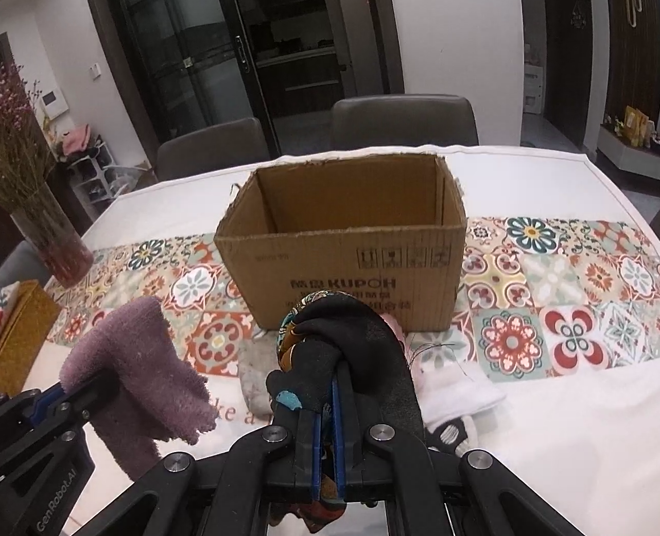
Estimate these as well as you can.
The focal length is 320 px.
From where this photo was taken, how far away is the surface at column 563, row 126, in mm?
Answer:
2367 millimetres
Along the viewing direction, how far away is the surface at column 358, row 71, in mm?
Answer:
1464 millimetres
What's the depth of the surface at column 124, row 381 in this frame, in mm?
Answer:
146 millimetres
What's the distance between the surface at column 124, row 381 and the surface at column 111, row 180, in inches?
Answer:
82.8 inches
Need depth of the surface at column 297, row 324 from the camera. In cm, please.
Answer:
12.8 centimetres
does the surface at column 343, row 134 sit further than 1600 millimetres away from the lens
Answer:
no
